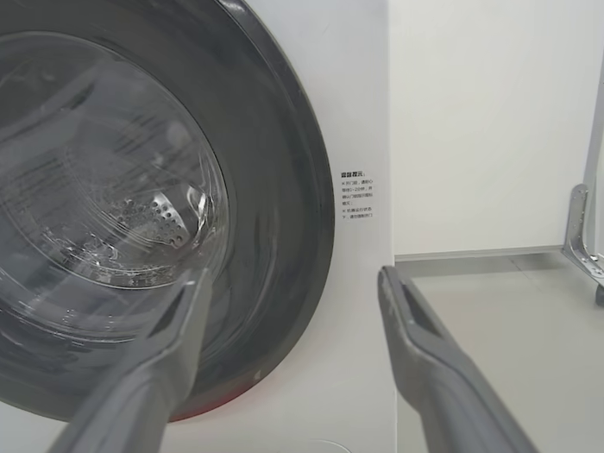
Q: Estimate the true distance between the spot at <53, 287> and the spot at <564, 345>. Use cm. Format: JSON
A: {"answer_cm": 90.7}
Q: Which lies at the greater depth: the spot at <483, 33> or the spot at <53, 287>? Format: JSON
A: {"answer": "spot at <483, 33>"}
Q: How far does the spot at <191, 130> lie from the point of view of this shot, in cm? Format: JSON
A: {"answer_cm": 40.2}
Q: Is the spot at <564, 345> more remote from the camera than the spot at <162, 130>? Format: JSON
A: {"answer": true}
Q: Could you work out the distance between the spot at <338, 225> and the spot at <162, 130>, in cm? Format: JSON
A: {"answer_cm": 19.1}
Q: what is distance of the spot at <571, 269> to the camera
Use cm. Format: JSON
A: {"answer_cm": 111.3}
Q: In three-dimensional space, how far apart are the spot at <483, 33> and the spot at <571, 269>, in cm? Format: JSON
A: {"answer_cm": 65.1}
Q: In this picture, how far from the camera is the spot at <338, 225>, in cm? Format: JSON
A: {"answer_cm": 42.8}
